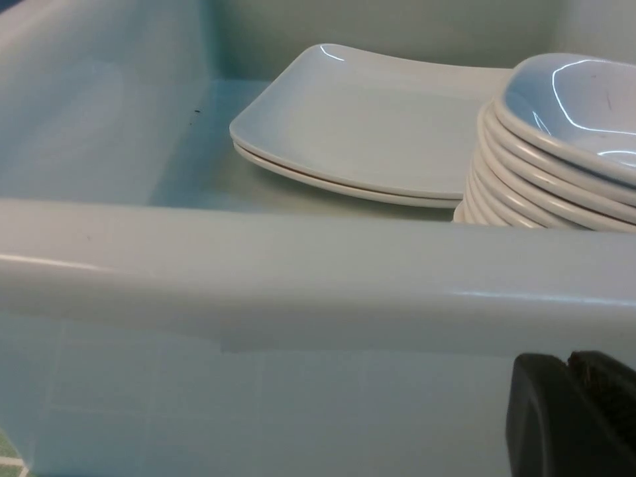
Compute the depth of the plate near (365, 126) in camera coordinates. The depth is 48.4 cm.
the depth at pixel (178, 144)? 46.9 cm.
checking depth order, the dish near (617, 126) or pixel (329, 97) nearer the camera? The dish near (617, 126) is nearer the lens.
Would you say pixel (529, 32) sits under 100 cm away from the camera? Yes
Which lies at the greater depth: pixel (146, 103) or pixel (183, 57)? pixel (183, 57)
